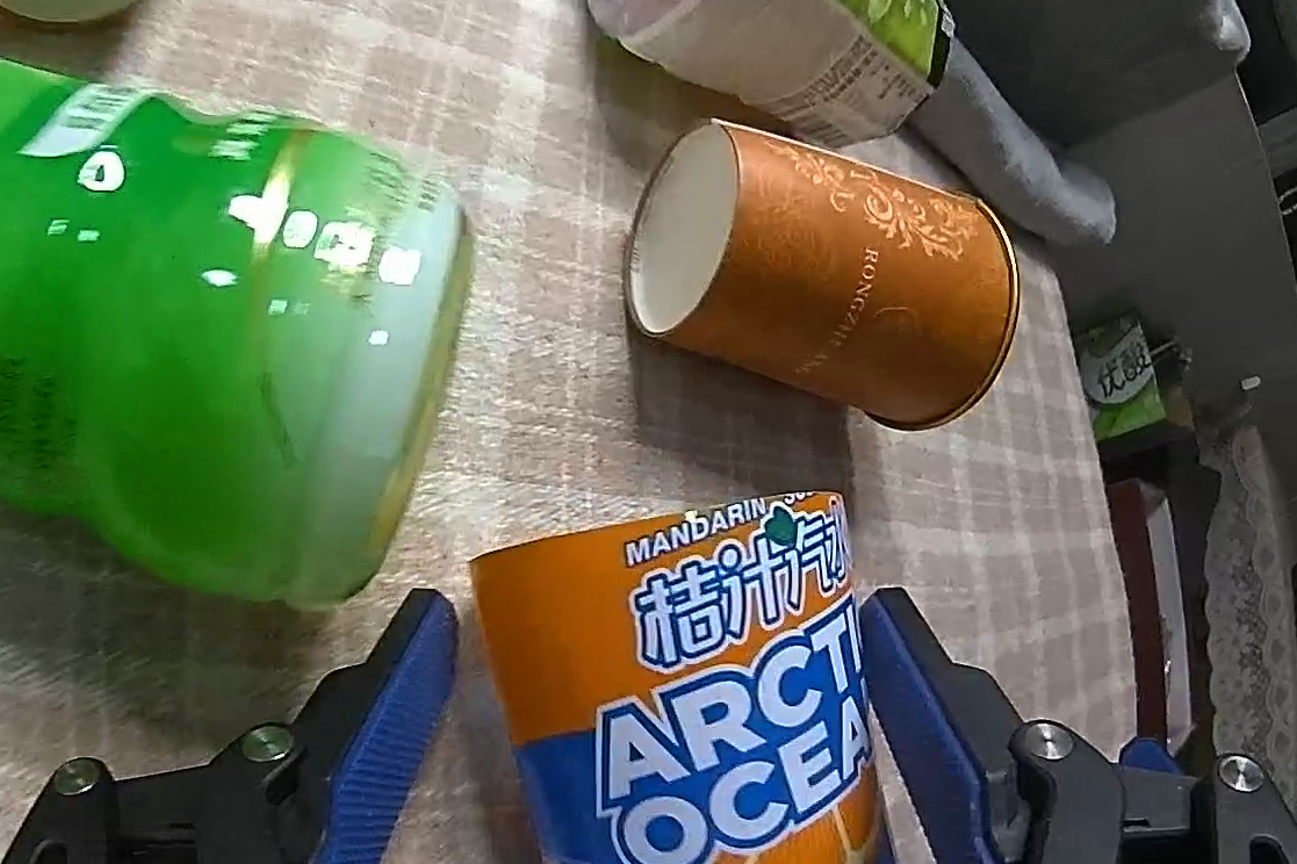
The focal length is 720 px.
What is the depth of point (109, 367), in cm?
5.5
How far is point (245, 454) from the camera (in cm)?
6.3
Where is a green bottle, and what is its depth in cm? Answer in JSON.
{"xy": [121, 309], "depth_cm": 5.5}
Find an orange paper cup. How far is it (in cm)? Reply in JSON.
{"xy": [869, 288], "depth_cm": 15.2}
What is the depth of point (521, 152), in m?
0.17
